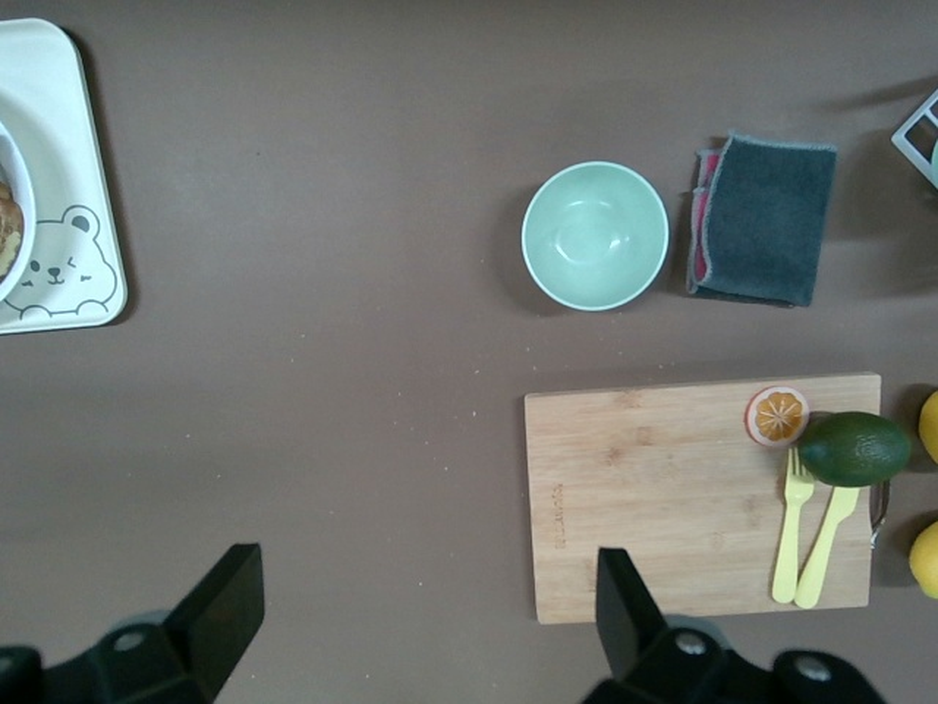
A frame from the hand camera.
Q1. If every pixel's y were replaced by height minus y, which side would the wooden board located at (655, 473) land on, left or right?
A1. right

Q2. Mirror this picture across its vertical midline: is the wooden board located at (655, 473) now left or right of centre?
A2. left

